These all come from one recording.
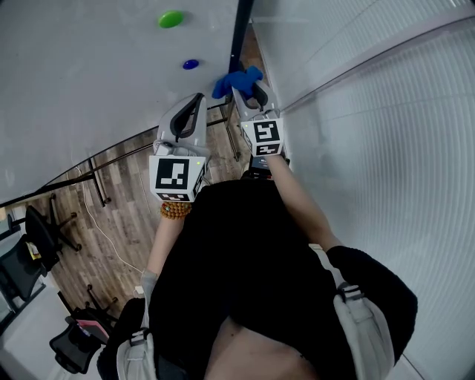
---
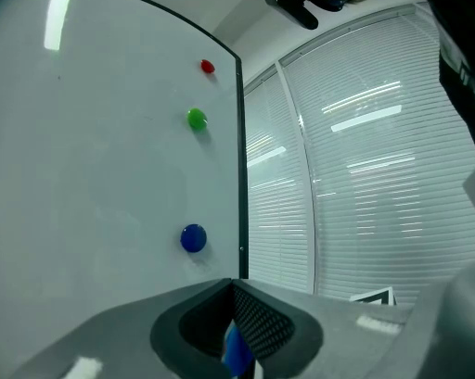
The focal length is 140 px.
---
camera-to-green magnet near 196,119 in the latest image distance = 15.3 cm
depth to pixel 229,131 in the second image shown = 21.1 cm
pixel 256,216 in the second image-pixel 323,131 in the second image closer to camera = pixel 323,131 in the second image
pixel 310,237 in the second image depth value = 49.6 cm
